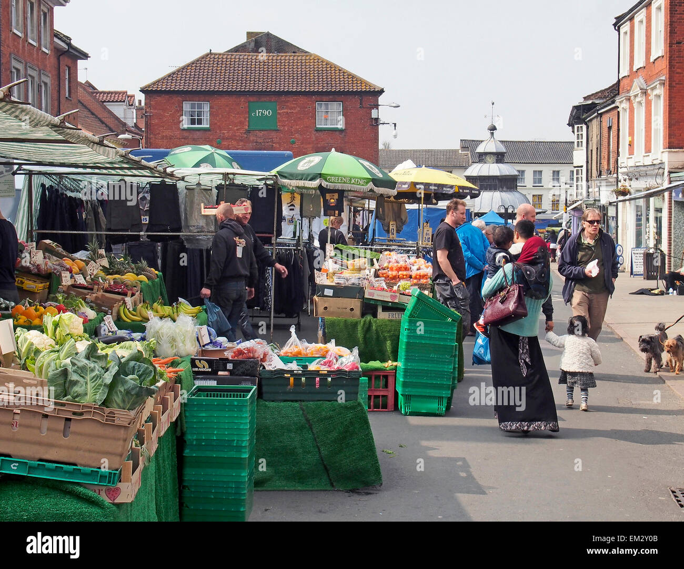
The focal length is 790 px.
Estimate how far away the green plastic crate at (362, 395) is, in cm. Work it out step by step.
Edge pixels: (365, 376), (364, 408)
Actual size ≈ 26.5 cm
Apparent size = √((365 − 364)² + (408 − 376)²) = 32 px
Distance = focal length × actual size / apparent size = 790 × 26.5 / 32 = 654.2 cm
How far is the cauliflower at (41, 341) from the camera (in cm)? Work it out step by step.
Edge pixels: (27, 331), (53, 348)
Actual size ≈ 18.9 cm
Apparent size = √((53 − 27)² + (348 − 331)²) = 31 px
Distance = focal length × actual size / apparent size = 790 × 18.9 / 31 = 481.6 cm
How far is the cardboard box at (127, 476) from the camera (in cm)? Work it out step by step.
Edge pixels: (92, 490), (143, 449)
Actual size ≈ 30.3 cm
Apparent size = √((143 − 92)² + (490 − 449)²) = 65 px
Distance = focal length × actual size / apparent size = 790 × 30.3 / 65 = 368.3 cm
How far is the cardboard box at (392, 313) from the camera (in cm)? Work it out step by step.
Edge pixels: (377, 311), (403, 313)
Actual size ≈ 32.3 cm
Apparent size = √((403 − 377)² + (313 − 311)²) = 26 px
Distance = focal length × actual size / apparent size = 790 × 32.3 / 26 = 981.4 cm
